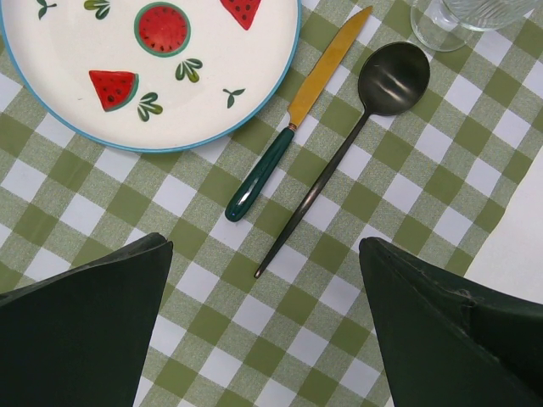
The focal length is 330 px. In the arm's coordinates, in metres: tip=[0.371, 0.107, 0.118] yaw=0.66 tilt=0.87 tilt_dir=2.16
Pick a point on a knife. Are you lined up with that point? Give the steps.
Knife: pixel (325, 68)
Going straight down, the gripper lands at: (254, 224)
Offset right in the image ≈ 0.053 m
Offset up in the image ≈ 0.121 m
Image right, in the arm's axes = (cos(yaw), sin(yaw)) = (cos(0.66), sin(0.66)) = (0.790, 0.613)
Image up, in the arm's axes = (-sin(yaw), cos(yaw)) = (-0.613, 0.790)
Move = offset right × image right + offset up × image up = 0.053 × (0.790, 0.613) + 0.121 × (-0.613, 0.790) = (-0.032, 0.128) m
New position = tip + move = (0.371, 0.107) + (-0.032, 0.128) = (0.339, 0.235) m
Distance to move = √((-0.032)² + 0.128²) = 0.132 m
Lined up (within 0.02 m)? 0.132 ≥ 0.02, so no
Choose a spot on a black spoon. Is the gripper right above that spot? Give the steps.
Black spoon: pixel (394, 75)
Going straight down, the gripper lands at: (254, 224)
Offset right in the image ≈ 0.100 m
Offset up in the image ≈ 0.110 m
Image right, in the arm's axes = (cos(yaw), sin(yaw)) = (cos(0.66), sin(0.66)) = (0.790, 0.613)
Image up, in the arm's axes = (-sin(yaw), cos(yaw)) = (-0.613, 0.790)
Move = offset right × image right + offset up × image up = 0.100 × (0.790, 0.613) + 0.110 × (-0.613, 0.790) = (0.012, 0.148) m
New position = tip + move = (0.371, 0.107) + (0.012, 0.148) = (0.383, 0.255) m
Distance to move = √(0.012² + 0.148²) = 0.148 m
Lined up (within 0.02 m)? 0.148 ≥ 0.02, so no
